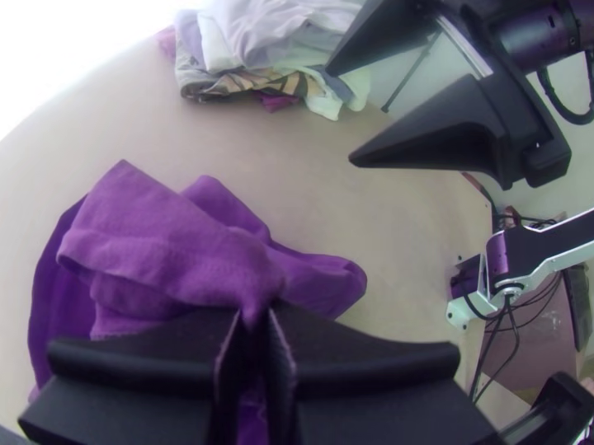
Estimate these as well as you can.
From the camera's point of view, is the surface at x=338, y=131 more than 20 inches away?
no

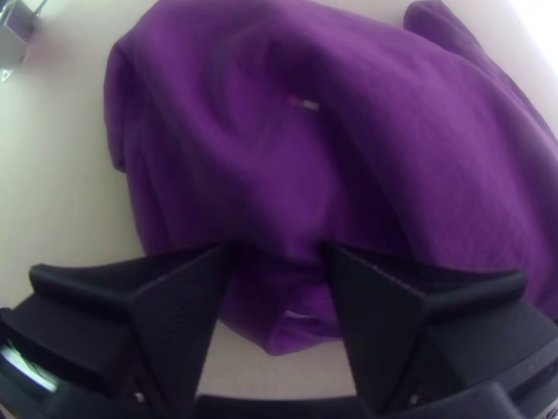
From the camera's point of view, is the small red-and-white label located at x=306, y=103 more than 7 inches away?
no

